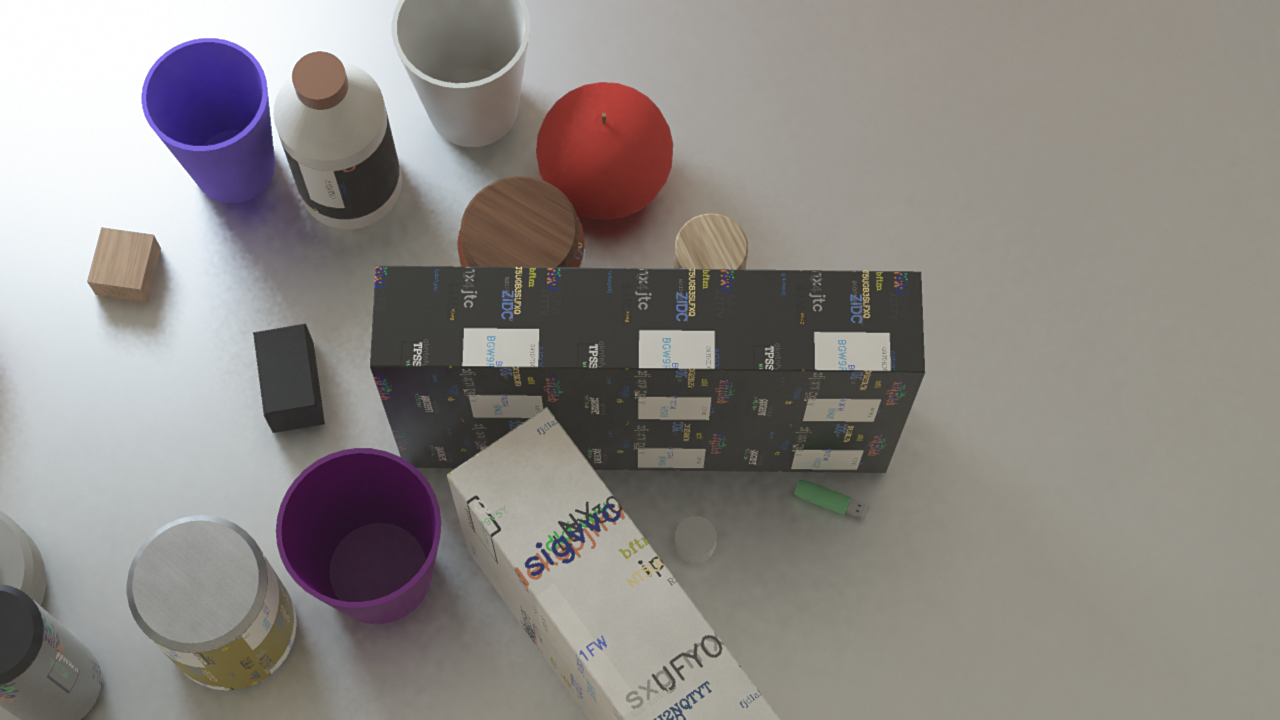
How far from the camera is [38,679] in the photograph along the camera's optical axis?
109.0 centimetres

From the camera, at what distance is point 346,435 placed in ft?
4.090

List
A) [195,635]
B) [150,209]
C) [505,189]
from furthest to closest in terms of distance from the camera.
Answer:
[150,209], [505,189], [195,635]

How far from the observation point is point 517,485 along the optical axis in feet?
3.533

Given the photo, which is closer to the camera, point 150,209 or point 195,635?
point 195,635

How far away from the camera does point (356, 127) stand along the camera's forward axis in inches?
47.03

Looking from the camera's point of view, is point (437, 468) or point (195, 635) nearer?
point (195, 635)

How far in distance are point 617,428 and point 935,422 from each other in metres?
0.207

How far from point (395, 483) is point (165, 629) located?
0.496ft

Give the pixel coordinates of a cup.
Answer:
(213,111)

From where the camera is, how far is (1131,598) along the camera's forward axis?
47.83 inches

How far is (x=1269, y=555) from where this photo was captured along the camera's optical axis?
48.19 inches

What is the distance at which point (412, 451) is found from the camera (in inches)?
47.59

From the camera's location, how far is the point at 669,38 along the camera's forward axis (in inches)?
52.67

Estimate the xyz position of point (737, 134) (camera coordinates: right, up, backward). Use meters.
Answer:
(0.061, 0.141, -1.315)

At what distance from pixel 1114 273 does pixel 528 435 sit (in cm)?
41.0

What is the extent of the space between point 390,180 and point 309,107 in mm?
102

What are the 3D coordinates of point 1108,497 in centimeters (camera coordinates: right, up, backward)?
(27.5, -8.1, -123.6)
